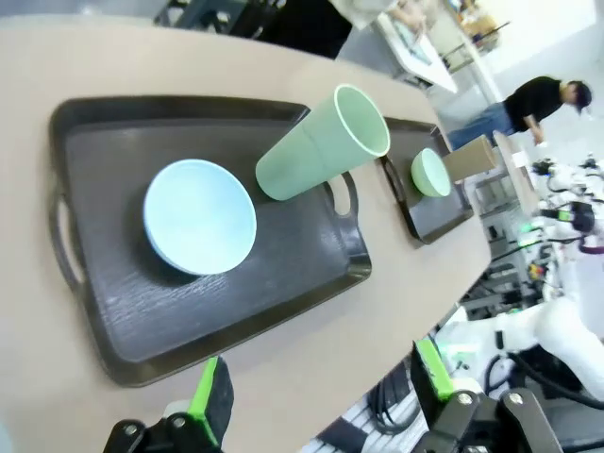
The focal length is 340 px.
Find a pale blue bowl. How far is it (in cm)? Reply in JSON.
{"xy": [198, 208], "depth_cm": 33.9}
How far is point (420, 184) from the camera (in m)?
0.752
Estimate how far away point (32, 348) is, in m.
0.214
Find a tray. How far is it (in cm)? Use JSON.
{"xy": [158, 320], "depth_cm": 31.2}
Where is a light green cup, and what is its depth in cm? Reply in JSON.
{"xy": [344, 134], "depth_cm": 33.0}
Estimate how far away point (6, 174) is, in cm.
23.0
